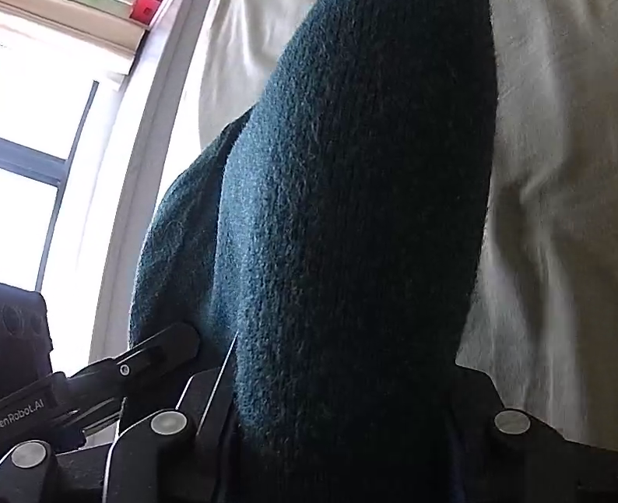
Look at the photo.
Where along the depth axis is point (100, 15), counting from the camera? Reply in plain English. That's 7.1 feet.
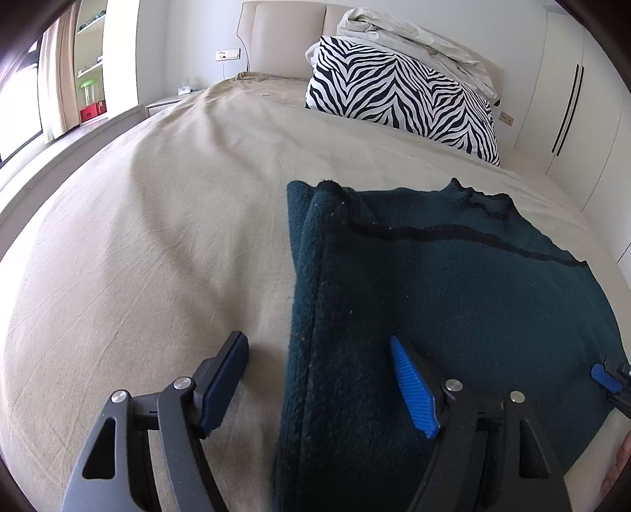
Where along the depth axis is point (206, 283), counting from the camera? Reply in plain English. That's 0.4 feet.
